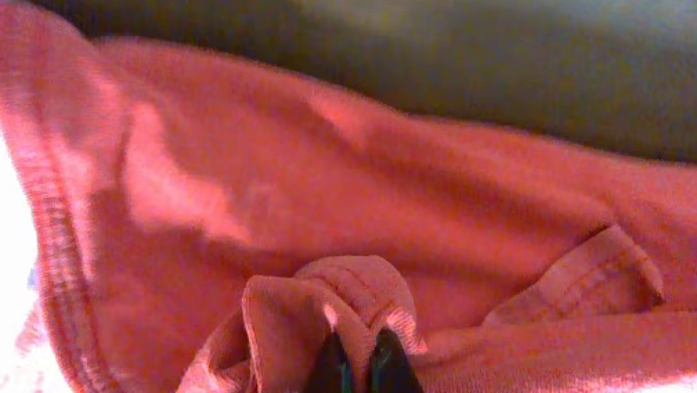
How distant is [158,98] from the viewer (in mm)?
135

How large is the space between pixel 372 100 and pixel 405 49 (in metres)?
0.020

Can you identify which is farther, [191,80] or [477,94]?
[477,94]

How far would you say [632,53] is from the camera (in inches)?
6.30

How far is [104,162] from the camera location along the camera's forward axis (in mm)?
137

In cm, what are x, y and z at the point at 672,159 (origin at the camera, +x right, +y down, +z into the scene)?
(14.4, -1.6, 19.3)

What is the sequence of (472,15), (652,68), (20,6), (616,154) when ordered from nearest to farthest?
(20,6)
(472,15)
(652,68)
(616,154)

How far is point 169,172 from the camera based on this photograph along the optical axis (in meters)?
0.139

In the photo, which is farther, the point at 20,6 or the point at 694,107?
the point at 694,107

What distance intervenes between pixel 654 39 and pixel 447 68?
79 mm

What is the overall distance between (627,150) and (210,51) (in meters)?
0.169

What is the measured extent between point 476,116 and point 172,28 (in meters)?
0.107

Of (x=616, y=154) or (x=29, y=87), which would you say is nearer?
(x=29, y=87)

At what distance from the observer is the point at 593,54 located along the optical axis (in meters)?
0.158

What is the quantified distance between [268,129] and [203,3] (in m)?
0.041

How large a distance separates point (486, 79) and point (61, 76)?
0.133 metres

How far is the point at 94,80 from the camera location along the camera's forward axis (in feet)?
0.426

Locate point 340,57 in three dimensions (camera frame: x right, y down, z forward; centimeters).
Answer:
(-0.2, -4.5, 14.6)

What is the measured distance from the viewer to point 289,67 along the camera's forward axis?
0.145m

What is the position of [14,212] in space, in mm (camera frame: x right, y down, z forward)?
(-112, 5, 154)

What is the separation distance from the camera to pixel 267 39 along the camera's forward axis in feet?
0.458

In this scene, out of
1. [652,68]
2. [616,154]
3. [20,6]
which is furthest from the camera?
[616,154]

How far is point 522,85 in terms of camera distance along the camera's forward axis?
16.1cm
